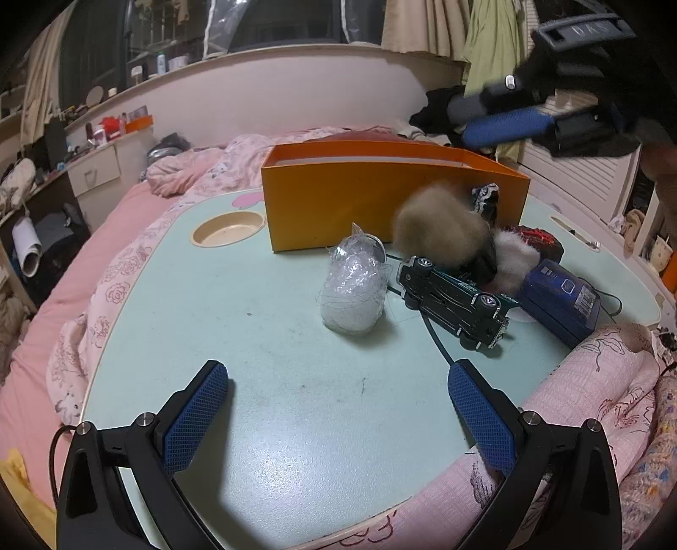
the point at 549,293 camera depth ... 13 cm
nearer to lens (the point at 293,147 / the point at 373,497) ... the point at 373,497
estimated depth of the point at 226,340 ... 13 cm
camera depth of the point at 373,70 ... 105 cm
